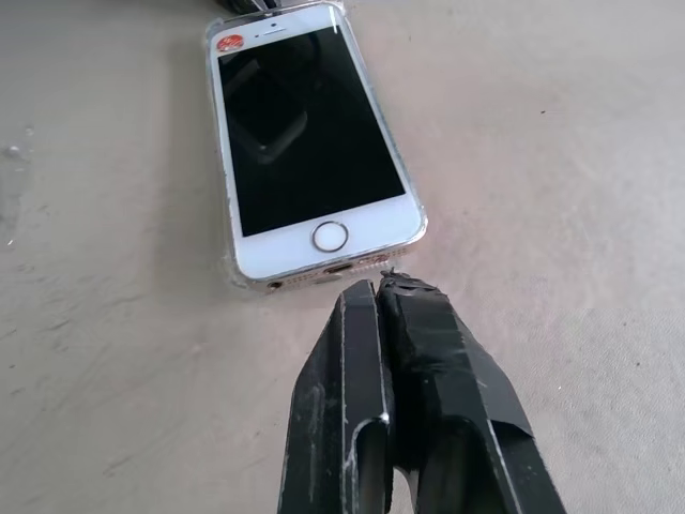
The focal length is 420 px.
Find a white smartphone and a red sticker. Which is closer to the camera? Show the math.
White smartphone: at (322, 200), depth ≈ 13.4 cm
Red sticker: at (233, 42), depth ≈ 16.8 cm
Comparison: 13.4 < 16.8
Closer to the camera: white smartphone
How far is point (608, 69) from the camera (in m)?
0.158
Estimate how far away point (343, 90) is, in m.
0.152
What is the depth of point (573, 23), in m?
0.169
